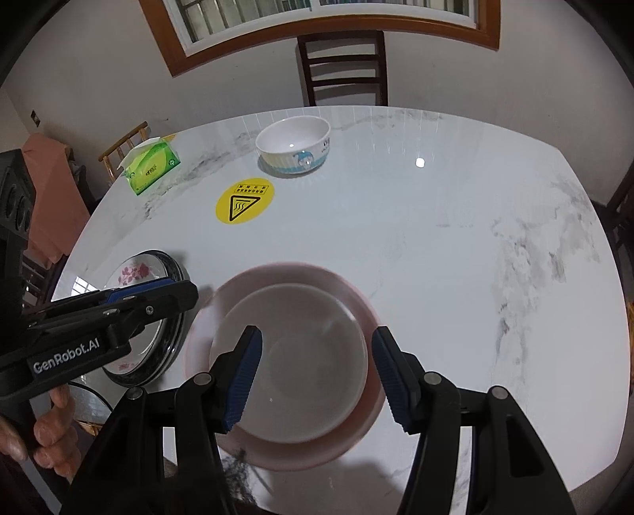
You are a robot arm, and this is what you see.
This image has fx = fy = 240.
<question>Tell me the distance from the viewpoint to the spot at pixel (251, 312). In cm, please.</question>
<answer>18 centimetres</answer>
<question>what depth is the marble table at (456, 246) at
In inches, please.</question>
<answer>10 inches</answer>
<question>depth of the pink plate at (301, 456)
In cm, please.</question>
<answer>12 centimetres</answer>
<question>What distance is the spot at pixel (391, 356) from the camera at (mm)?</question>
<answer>90 millimetres</answer>
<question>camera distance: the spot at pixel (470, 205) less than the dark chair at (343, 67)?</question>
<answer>yes</answer>
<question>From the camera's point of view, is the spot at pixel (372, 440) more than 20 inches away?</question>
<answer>no</answer>
